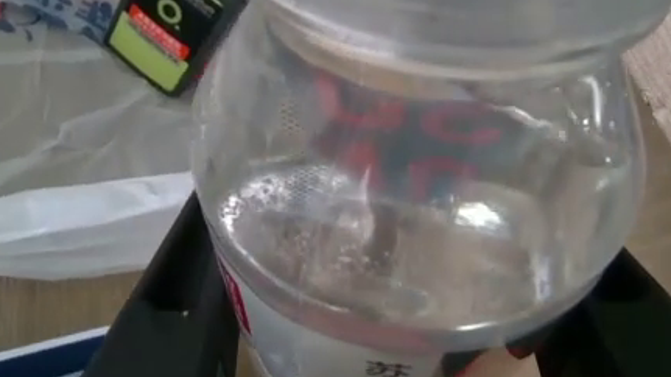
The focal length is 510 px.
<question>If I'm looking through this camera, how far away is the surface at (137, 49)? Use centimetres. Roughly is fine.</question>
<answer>Approximately 32 cm</answer>
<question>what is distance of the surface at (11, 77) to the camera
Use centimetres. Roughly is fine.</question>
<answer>Approximately 29 cm</answer>
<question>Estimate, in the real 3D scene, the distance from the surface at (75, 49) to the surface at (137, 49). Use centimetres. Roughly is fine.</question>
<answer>Approximately 4 cm</answer>
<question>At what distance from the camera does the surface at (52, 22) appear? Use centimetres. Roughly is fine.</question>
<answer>Approximately 32 cm</answer>
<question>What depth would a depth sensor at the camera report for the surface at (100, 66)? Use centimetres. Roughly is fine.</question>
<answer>Approximately 32 cm</answer>
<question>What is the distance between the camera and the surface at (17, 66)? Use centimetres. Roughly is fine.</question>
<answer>Approximately 29 cm</answer>
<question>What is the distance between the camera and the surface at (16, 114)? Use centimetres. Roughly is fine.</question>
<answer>Approximately 28 cm</answer>
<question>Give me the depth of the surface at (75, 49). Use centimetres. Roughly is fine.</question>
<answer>Approximately 32 cm</answer>
